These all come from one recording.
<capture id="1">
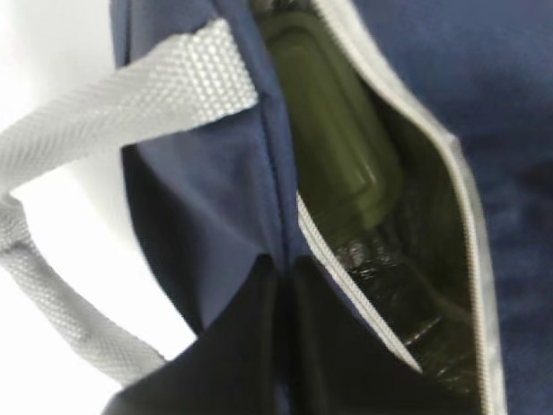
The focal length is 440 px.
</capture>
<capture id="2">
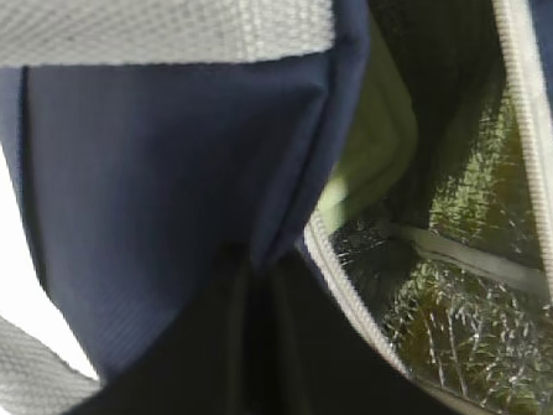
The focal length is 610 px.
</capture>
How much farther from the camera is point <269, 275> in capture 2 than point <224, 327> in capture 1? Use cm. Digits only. 2.4
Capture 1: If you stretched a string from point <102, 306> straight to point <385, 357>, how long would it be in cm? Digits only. 25.4
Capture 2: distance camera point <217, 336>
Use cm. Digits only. 8.3
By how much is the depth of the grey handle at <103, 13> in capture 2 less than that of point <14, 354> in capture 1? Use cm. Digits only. 17.2
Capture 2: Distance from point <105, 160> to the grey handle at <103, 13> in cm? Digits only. 4.7
